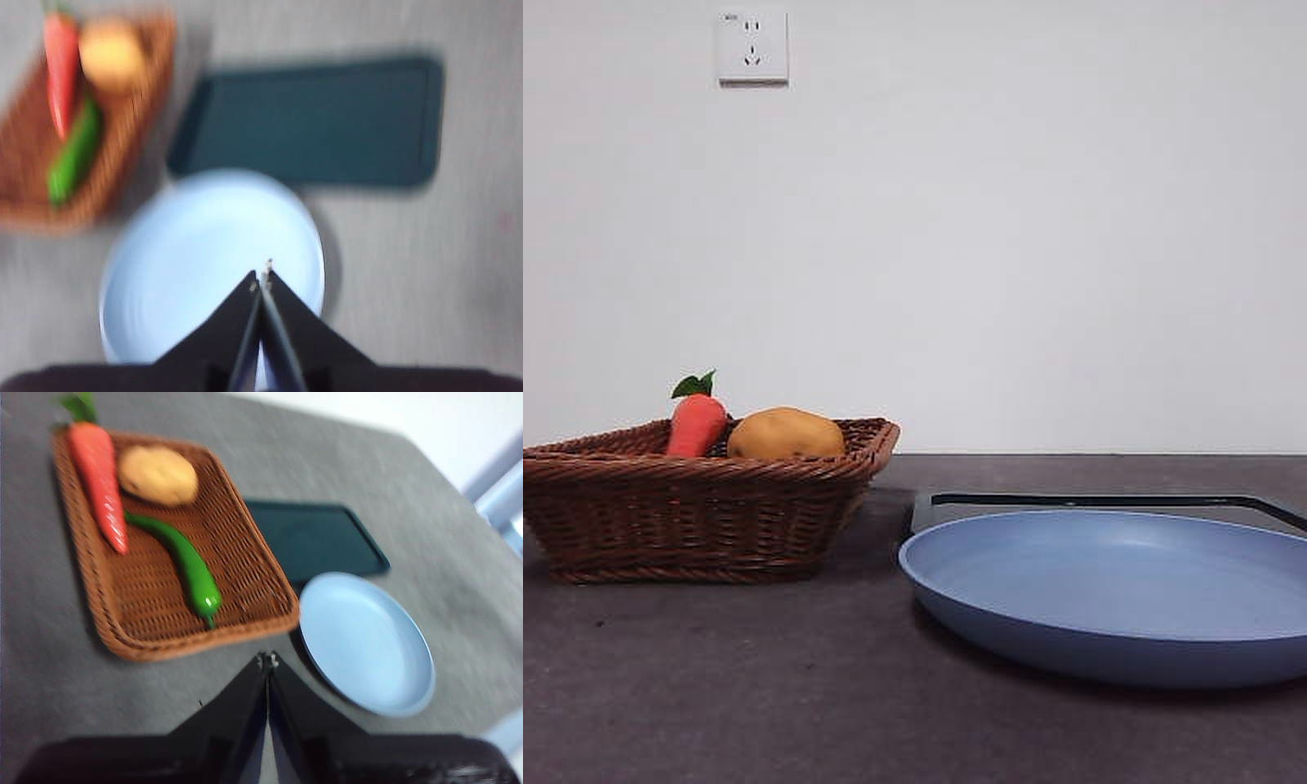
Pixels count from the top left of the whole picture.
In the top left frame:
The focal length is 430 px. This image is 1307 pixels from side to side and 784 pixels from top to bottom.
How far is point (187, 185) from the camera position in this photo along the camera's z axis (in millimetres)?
447

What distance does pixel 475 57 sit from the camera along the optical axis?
409 mm

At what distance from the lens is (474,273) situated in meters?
0.319

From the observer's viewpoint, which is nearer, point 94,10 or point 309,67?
point 309,67

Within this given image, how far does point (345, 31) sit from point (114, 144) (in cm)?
27.8

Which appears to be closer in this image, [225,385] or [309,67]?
[225,385]

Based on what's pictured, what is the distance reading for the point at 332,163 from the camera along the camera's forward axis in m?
0.400

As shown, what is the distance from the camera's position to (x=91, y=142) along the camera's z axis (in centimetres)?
49.8

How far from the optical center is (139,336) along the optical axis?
385 mm

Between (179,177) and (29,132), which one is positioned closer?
(179,177)

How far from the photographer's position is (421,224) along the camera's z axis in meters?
0.349

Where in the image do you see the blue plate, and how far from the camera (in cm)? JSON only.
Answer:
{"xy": [211, 257], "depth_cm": 40.0}

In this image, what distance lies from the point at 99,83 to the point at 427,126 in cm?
37.7

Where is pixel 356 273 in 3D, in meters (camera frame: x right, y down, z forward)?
(0.076, 0.062, 0.346)

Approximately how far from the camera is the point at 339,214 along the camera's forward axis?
376mm

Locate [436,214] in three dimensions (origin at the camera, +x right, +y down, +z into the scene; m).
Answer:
(0.141, 0.015, 0.349)

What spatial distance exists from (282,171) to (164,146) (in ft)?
0.501

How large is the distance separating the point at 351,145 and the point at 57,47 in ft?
1.240
